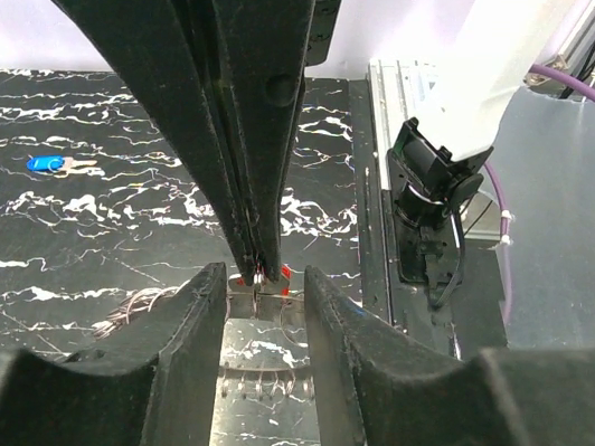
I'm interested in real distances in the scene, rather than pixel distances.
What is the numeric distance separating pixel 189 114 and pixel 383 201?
48.2cm

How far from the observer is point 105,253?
0.51 meters

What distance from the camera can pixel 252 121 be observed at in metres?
0.11

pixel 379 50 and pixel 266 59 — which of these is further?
pixel 379 50

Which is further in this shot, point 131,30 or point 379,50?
point 379,50

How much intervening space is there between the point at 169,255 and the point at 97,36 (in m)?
0.44

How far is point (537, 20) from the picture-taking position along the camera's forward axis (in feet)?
1.02

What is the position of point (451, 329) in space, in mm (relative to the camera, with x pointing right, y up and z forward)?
(164, -114, 480)

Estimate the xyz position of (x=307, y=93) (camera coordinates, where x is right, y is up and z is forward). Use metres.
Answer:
(0.014, 0.198, 0.669)

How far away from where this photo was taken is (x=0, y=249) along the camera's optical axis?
1.640 ft

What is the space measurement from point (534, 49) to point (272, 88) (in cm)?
31.1

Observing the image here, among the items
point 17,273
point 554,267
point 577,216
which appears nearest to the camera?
point 17,273

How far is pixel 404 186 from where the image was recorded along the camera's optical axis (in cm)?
53.5

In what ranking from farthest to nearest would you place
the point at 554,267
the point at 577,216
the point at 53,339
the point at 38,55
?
the point at 38,55 > the point at 577,216 > the point at 554,267 > the point at 53,339

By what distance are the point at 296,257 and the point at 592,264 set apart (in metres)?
0.35

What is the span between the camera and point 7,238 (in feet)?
1.67

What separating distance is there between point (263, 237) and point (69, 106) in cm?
62.1

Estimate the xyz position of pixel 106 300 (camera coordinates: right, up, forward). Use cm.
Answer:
(-21.2, -8.6, 47.4)

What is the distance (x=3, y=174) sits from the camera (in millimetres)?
560

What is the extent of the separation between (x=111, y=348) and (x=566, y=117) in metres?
0.75

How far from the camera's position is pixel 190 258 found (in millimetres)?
507

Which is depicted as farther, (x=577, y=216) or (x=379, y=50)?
(x=379, y=50)

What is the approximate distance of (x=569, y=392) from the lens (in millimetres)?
33
